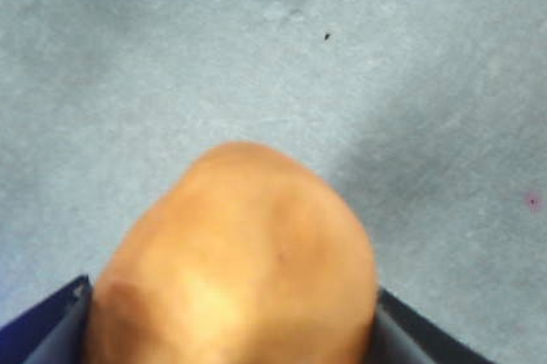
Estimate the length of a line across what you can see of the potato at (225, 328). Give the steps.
True size ≈ 5.1 cm
Edges: (92, 303), (363, 355)
Size in pixels = √((363 − 92)² + (355 − 303)²) = 276 px
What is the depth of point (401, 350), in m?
0.102
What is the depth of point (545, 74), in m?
0.367
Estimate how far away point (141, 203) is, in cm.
33.7
